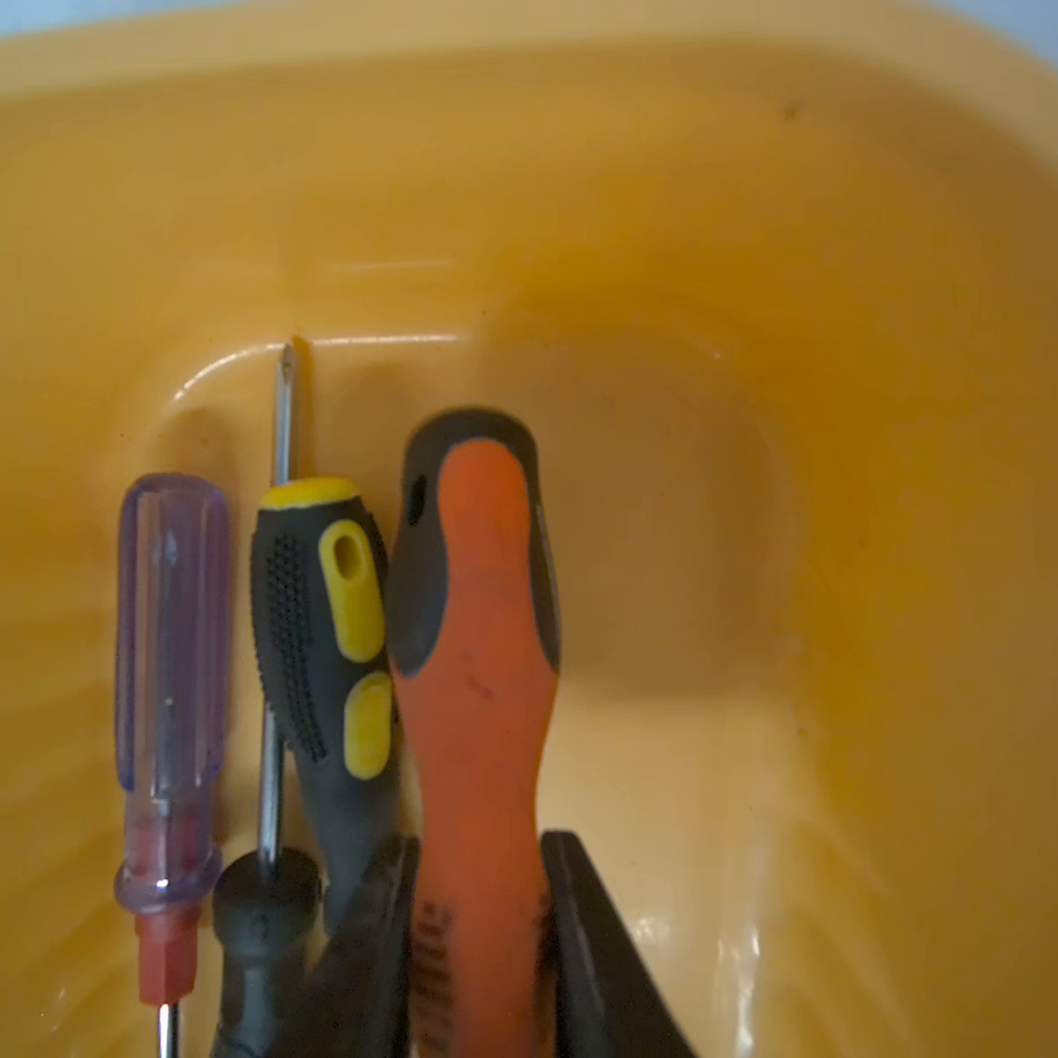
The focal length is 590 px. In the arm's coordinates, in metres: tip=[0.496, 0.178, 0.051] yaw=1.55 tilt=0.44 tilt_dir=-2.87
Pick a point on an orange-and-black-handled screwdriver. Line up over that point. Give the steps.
Orange-and-black-handled screwdriver: pixel (469, 1004)
Going straight down, the gripper lands at: (480, 867)
Offset right in the picture ~ 0.002 m
Offset up in the picture ~ 0.001 m
Picture right, in the arm's axes = (cos(yaw), sin(yaw)) = (cos(1.55), sin(1.55)) = (0.021, 1.000)
Picture up, in the arm's axes = (-sin(yaw), cos(yaw)) = (-1.000, 0.021)
Move = offset right * picture right + offset up * picture up = 0.002 * (0.021, 1.000) + 0.001 * (-1.000, 0.021) = (-0.001, 0.002) m
Goal = tip + move = (0.496, 0.178) + (-0.001, 0.002) = (0.495, 0.180) m
Distance to move = sqrt((-0.001)**2 + 0.002**2) = 0.002 m
Lined up before the move (within 0.02 m)? 0.002 < 0.02, so yes
